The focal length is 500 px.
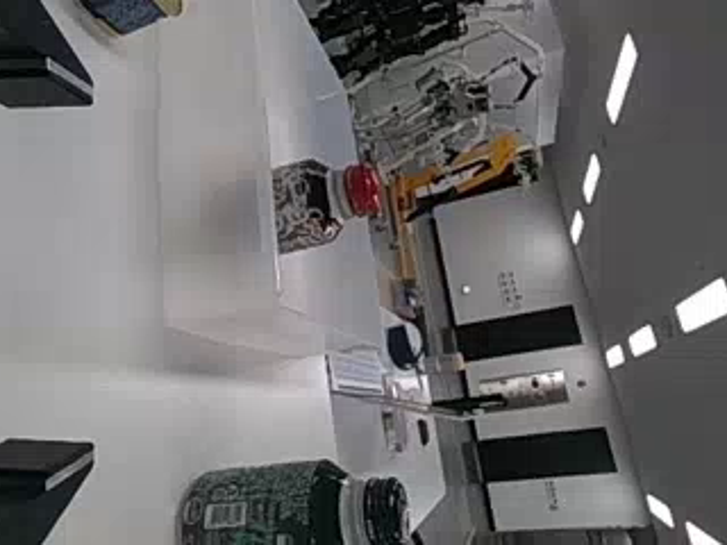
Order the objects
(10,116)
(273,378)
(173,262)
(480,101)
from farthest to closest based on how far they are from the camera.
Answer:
(480,101) → (273,378) → (173,262) → (10,116)

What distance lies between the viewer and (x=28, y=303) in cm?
22.1

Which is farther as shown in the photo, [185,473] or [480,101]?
[480,101]

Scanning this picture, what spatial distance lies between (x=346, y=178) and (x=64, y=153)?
178mm

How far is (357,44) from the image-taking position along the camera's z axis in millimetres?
3060

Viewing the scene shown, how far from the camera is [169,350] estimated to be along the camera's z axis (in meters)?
0.318

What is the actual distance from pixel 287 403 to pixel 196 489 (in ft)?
0.586

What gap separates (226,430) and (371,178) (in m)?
0.216

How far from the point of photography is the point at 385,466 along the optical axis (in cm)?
111.3

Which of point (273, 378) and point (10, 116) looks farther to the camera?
point (273, 378)

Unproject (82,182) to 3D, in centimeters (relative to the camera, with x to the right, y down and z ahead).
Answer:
(-16.3, -5.2, 27.3)

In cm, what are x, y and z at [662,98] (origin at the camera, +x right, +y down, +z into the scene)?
(235.4, -137.9, 406.9)

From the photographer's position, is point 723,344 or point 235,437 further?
point 723,344

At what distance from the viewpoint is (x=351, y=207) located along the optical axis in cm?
35.3

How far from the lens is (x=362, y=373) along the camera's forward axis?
1.080 meters

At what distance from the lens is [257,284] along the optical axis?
301 mm

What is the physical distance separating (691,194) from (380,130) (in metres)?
2.468

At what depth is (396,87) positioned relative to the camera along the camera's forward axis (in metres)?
4.296

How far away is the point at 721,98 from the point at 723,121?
0.485 feet

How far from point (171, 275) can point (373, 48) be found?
9.812 ft

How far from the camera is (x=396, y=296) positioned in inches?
182.02

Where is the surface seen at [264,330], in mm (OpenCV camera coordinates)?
(-75, 44, 368)

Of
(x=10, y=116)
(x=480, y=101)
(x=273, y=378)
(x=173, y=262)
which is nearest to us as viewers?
(x=10, y=116)
